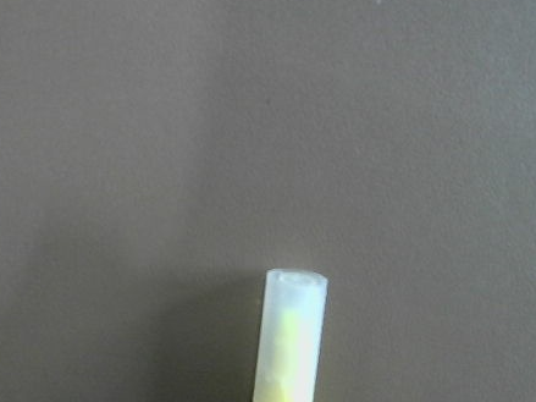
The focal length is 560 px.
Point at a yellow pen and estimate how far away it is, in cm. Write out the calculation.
Position in the image: (289, 363)
Edges: (256, 363), (316, 370)
Size in pixels = √((316 − 256)² + (370 − 363)²) = 60 px
Physical size ≈ 1.5 cm
Distance = focal length × physical size / size in pixels = 560 × 1.5 / 60 = 14.0 cm
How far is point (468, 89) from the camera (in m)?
0.147
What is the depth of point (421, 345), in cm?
15.4
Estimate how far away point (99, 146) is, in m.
0.146
